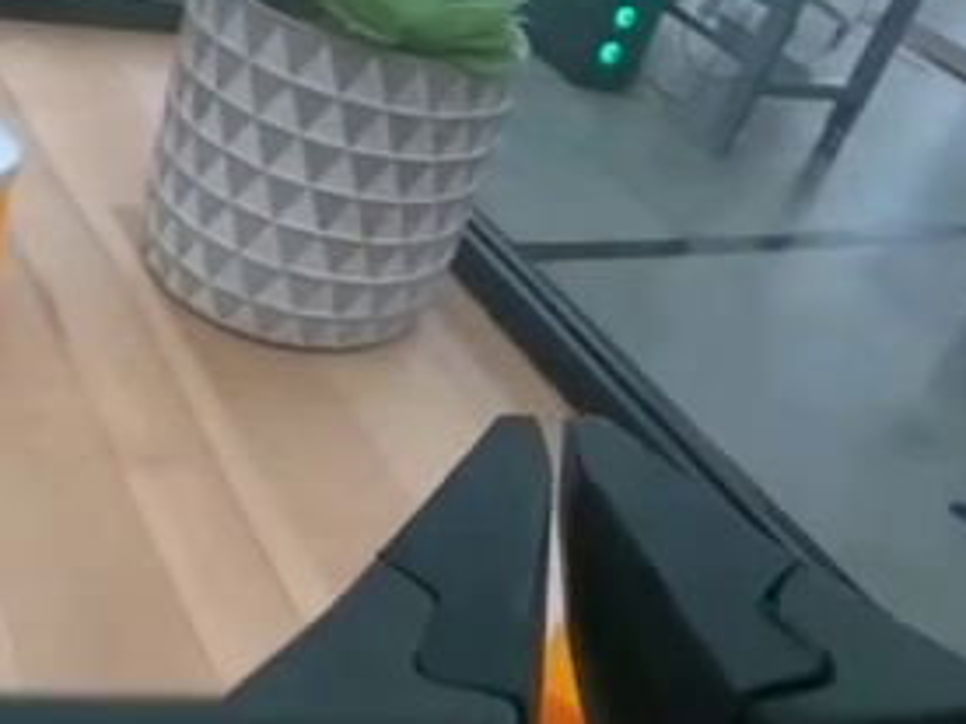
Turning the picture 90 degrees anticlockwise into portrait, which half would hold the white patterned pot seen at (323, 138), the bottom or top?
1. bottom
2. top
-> 1
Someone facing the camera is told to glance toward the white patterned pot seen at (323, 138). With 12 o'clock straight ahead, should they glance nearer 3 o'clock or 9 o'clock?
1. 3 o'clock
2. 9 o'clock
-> 1
